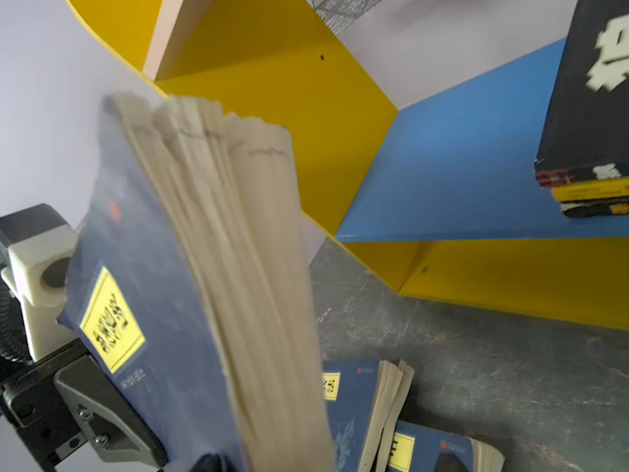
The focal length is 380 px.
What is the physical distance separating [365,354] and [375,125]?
29.9 cm

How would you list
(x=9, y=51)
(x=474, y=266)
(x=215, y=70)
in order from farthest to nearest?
(x=9, y=51) > (x=474, y=266) > (x=215, y=70)

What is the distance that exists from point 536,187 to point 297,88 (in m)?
0.29

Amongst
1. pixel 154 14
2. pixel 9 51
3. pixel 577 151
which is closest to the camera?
pixel 577 151

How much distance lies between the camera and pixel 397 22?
0.67 meters

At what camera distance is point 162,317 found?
10.3 cm

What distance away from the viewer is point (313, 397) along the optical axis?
85 mm

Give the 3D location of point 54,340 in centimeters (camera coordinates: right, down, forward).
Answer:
(-16.3, 6.2, 24.0)

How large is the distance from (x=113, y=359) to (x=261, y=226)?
12.0 cm

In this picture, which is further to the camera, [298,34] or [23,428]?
[298,34]

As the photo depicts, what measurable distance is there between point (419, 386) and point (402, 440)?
79mm

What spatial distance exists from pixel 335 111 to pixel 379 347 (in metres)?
0.30

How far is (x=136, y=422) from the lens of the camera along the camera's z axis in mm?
199

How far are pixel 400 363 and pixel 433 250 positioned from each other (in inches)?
6.73

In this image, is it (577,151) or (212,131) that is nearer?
(212,131)

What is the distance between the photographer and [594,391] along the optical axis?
30.2cm

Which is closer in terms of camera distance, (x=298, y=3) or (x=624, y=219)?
(x=624, y=219)

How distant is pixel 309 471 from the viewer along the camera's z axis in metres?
0.08

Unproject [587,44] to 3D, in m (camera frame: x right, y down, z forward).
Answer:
(0.169, -0.110, 0.236)

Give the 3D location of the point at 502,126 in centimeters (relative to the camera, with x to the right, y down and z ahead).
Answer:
(17.4, -9.4, 35.0)

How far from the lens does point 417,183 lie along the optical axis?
40.5cm

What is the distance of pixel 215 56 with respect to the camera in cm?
41.5

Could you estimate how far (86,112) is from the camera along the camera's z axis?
2.243ft
